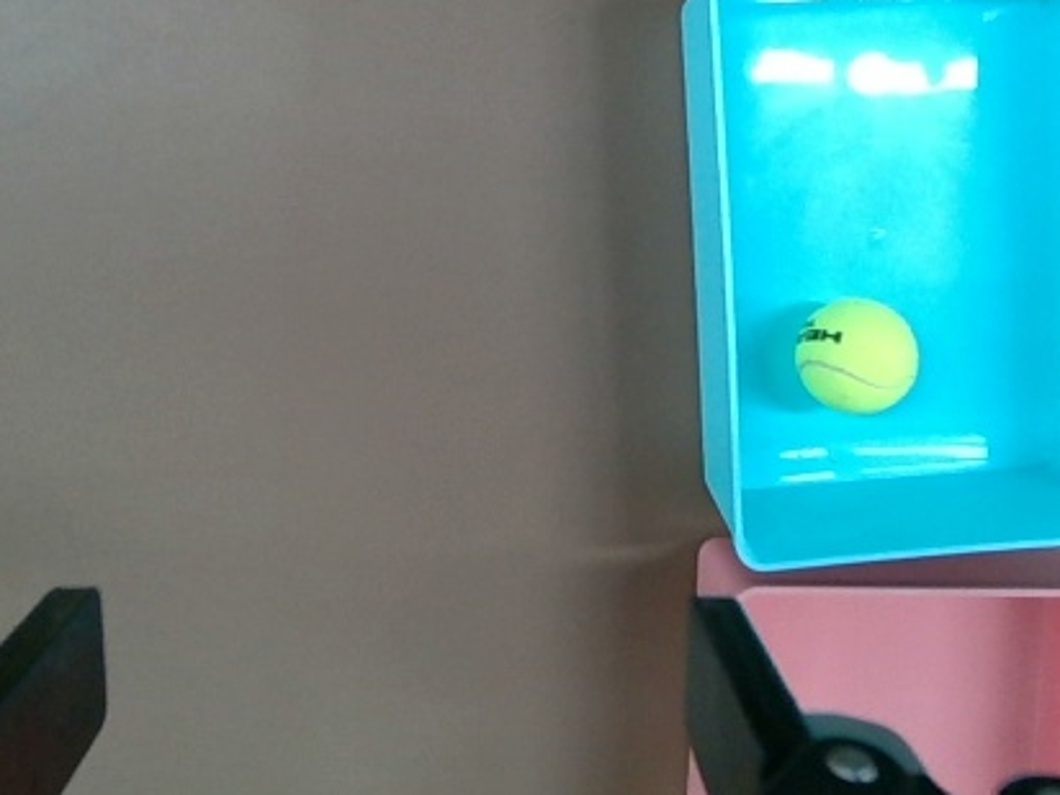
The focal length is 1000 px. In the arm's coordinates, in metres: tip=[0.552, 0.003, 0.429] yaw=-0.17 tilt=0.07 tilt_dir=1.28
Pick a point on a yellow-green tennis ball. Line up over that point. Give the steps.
Yellow-green tennis ball: at (855, 348)
Spot straight below the gripper: (438, 324)
Offset right in the picture ≈ 0.229 m
Offset up in the picture ≈ -0.011 m
Picture right, in the arm's axes = (cos(yaw), sin(yaw)) = (cos(-0.17), sin(-0.17)) = (0.986, -0.169)
Picture up, in the arm's axes = (-sin(yaw), cos(yaw)) = (0.169, 0.986)
Move = offset right · picture right + offset up · picture up = 0.229 · (0.986, -0.169) + (-0.011) · (0.169, 0.986) = (0.224, -0.050) m
New position = tip + move = (0.552, 0.003) + (0.224, -0.050) = (0.776, -0.047) m
Distance to move = √(0.224² + (-0.050)²) = 0.230 m
Lined up before the move (within 0.02 m)? 0.230 ≥ 0.02, so no
